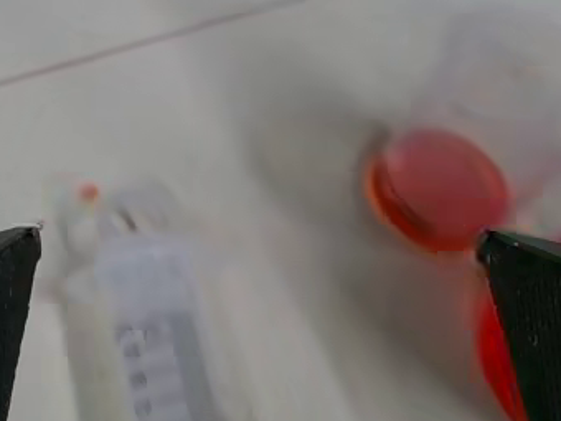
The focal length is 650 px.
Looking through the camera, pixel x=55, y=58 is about 32.1 cm away.
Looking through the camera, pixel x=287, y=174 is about 31.7 cm away.
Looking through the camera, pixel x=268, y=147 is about 32.3 cm away.
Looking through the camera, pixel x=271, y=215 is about 30.2 cm away.
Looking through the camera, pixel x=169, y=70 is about 33.5 cm away.
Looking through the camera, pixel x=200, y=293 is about 27.1 cm away.
